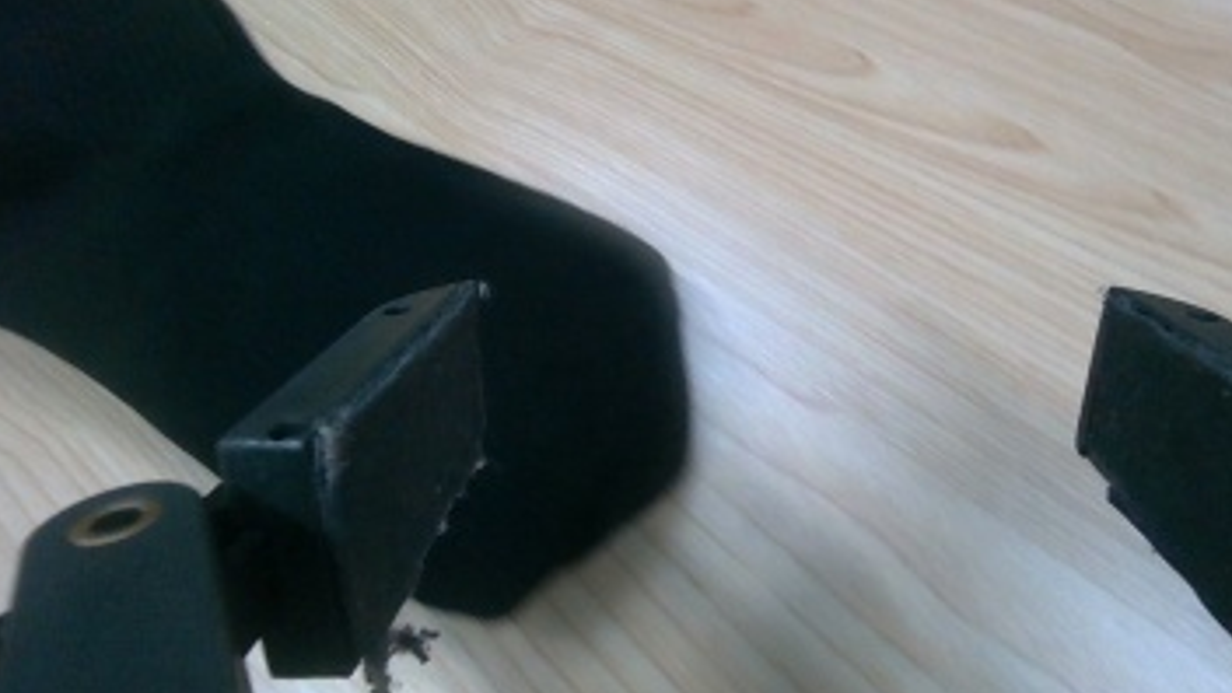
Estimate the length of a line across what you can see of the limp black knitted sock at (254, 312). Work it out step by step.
Real size ≈ 8.5 cm
Edge pixels: (175, 439), (369, 131)
Size in the image = sqrt((369 - 175)^2 + (439 - 131)^2) = 364 px
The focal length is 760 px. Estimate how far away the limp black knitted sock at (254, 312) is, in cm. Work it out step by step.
Distance from the camera = focal length * real size / size in the image = 760 * 8.5 / 364 = 17.7 cm
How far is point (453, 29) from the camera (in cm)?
22.8
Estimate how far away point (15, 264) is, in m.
0.171
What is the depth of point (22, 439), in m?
0.157
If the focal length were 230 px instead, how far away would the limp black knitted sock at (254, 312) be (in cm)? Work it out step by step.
Distance from the camera = focal length * real size / size in the image = 230 * 8.5 / 364 = 5.4 cm
